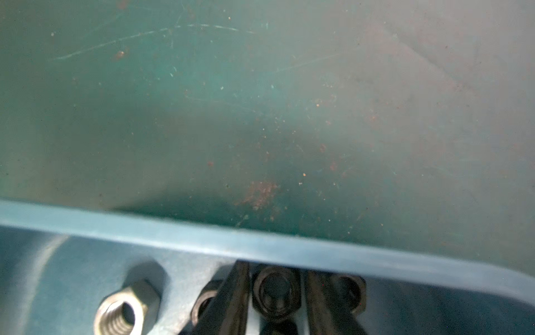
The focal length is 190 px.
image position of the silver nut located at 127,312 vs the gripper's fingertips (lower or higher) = lower
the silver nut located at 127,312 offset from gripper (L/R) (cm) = 7.7 to the left
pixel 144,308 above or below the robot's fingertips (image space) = below
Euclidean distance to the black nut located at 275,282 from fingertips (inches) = 0.3
